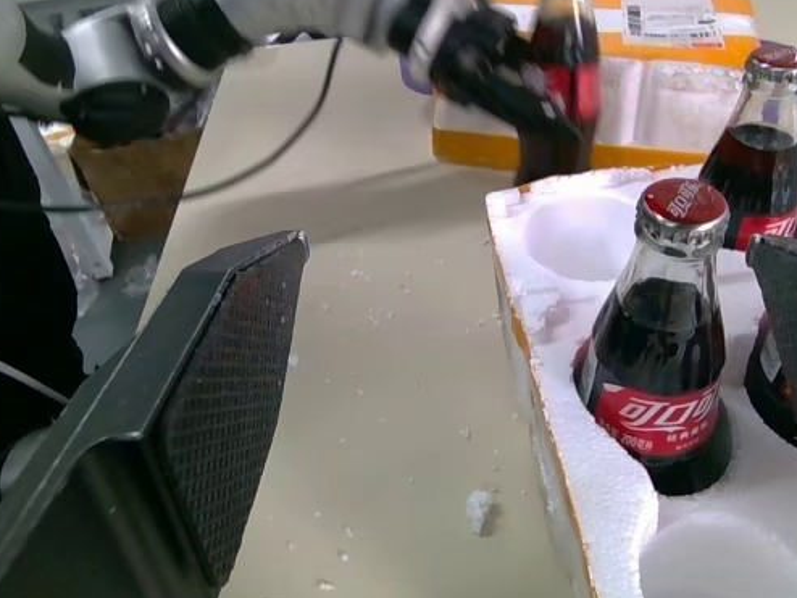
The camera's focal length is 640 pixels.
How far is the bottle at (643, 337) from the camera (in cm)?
22.4
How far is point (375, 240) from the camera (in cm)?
47.0
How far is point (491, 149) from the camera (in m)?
0.519
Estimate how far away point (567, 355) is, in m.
0.263
